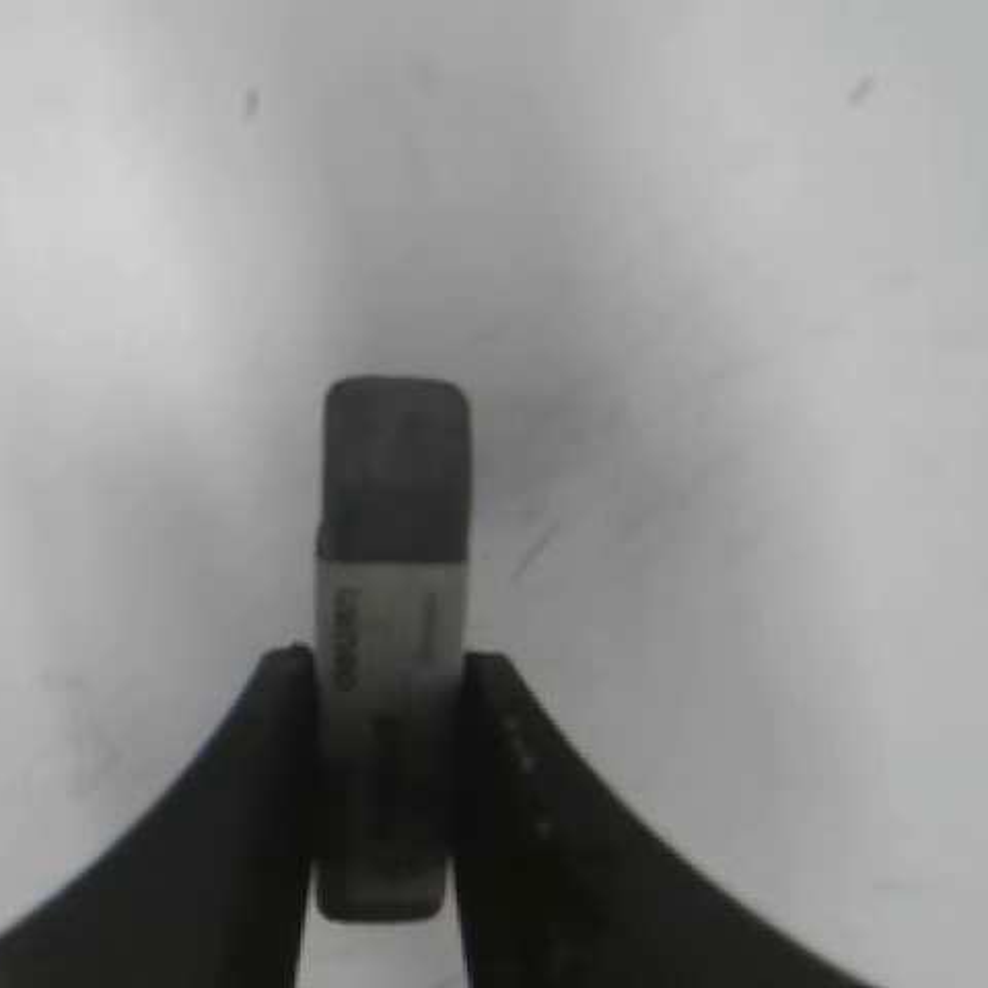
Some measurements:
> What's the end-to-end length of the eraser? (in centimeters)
around 6.1 centimetres
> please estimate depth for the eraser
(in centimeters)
Roughly 10.4 centimetres from the viewpoint.
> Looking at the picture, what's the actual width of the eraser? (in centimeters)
1.6 centimetres or so.
